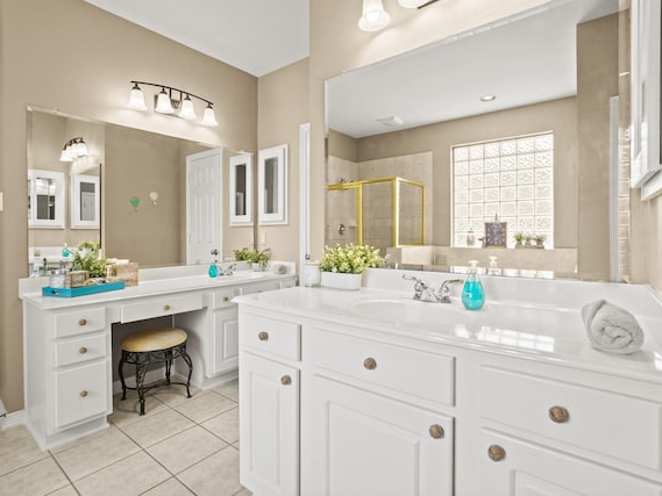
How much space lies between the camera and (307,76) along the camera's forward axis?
322 centimetres

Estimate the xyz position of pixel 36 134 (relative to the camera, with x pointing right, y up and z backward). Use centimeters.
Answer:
(-191, 74, -228)

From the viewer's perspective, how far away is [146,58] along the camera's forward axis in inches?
111

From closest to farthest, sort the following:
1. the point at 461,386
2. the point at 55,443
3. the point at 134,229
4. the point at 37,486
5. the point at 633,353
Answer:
the point at 633,353
the point at 461,386
the point at 37,486
the point at 55,443
the point at 134,229

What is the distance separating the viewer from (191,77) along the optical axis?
313cm

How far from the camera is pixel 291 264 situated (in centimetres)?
339

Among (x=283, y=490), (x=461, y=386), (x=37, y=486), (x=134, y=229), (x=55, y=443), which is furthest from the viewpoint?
(x=134, y=229)

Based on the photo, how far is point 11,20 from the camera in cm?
217

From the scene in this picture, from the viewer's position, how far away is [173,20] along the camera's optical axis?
8.96 feet

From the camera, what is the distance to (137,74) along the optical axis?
277 centimetres

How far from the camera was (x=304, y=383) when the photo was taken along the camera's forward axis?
137 centimetres

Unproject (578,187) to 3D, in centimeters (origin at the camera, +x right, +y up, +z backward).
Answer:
(96, 23, -136)

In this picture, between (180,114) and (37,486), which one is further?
(180,114)

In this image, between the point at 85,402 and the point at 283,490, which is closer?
the point at 283,490

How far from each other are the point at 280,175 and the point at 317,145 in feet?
4.15

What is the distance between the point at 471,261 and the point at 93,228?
8.23 feet

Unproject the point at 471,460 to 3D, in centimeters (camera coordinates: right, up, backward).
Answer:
(40, -60, -99)

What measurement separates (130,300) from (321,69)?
1.91 metres

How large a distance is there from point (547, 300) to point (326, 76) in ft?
5.61

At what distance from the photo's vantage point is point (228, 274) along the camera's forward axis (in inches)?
125

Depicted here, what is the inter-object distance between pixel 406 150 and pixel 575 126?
73 cm

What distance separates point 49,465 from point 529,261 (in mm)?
2610
